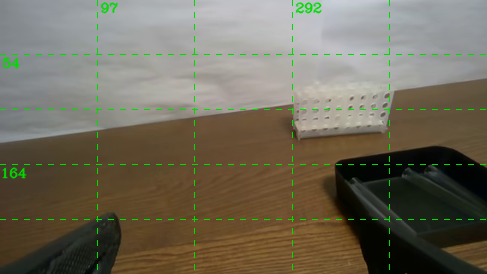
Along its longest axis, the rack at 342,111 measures 19 cm.
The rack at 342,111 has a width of 10 cm.
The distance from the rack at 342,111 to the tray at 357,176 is 16 cm.
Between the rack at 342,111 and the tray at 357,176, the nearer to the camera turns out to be the tray.
